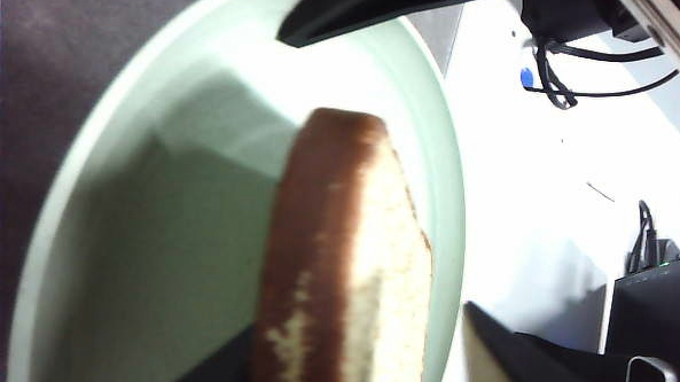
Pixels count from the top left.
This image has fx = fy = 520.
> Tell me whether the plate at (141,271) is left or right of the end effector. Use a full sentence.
From the hand's current position, the plate at (141,271) is to the left.
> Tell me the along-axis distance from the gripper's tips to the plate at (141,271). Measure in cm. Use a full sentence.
The fingertips would draw level with the plate at (141,271) after a forward move of 0.8 cm.
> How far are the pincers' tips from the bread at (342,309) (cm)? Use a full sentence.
Distance from the claw tips to the bread at (342,309) is estimated at 4.7 cm.
